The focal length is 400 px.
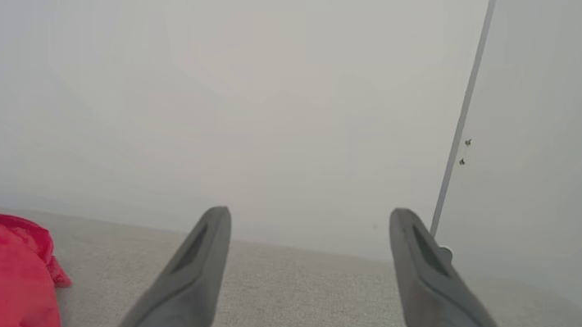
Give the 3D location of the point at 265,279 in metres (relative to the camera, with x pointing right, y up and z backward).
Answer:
(-0.029, -0.133, -0.474)

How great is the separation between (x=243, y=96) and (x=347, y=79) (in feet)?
0.56

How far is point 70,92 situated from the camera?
67.8 cm

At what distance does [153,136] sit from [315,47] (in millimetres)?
314

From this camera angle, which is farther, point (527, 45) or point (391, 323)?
point (527, 45)

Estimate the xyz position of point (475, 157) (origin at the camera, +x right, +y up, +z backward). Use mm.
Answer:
(323, 10, -700)

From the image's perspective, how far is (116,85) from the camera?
2.194ft

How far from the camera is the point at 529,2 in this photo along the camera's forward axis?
0.58m

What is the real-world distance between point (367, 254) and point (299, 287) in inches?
13.36

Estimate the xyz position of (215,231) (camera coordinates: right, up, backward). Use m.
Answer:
(-0.019, -0.017, -0.103)

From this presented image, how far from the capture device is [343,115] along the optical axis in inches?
26.37

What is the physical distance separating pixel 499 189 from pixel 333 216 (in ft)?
1.00

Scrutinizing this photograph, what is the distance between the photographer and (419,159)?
0.69 metres

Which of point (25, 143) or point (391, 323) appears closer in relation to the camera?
point (391, 323)

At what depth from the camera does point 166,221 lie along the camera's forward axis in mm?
761

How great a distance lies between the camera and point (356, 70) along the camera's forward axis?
0.64m

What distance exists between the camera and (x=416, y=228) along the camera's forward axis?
0.303ft

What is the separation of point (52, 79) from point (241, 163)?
0.34 meters

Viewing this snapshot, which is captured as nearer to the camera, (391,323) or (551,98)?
(391,323)

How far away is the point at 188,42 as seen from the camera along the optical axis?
63.4cm

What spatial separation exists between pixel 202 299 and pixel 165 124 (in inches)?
25.15
